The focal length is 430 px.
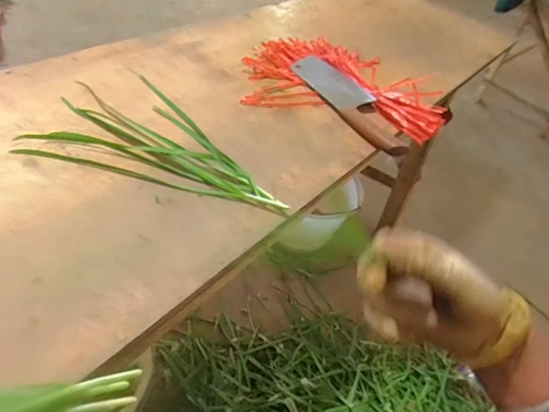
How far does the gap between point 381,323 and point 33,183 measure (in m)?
0.38

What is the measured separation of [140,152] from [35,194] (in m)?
0.12

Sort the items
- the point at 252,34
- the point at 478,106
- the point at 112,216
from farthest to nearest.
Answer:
the point at 478,106
the point at 252,34
the point at 112,216

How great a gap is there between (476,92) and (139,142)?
7.732ft

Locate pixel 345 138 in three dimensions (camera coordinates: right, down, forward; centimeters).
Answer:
(10.6, -10.1, 63.4)

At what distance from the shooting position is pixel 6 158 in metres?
0.48

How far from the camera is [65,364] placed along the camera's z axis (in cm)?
32.3

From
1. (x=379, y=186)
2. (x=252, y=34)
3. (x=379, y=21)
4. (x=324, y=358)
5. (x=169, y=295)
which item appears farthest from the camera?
(x=379, y=186)

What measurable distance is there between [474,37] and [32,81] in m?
0.97

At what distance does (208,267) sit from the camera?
1.363ft

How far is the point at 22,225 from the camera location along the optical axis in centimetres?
41.5

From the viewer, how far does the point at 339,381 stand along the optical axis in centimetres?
95.6

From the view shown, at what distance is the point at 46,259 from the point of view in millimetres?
393

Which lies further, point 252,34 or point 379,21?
point 379,21

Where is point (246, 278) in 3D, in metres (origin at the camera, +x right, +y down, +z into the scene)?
(-0.076, 0.198, 1.171)

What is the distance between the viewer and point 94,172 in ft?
1.59

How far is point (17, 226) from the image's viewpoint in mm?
412

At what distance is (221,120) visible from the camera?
608mm

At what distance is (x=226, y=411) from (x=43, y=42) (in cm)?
211.4

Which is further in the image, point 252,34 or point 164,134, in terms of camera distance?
point 252,34

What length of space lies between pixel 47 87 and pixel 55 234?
0.912 ft

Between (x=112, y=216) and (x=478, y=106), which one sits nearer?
(x=112, y=216)

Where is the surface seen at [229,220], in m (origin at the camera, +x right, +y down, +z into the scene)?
(-0.049, 0.016, 0.468)
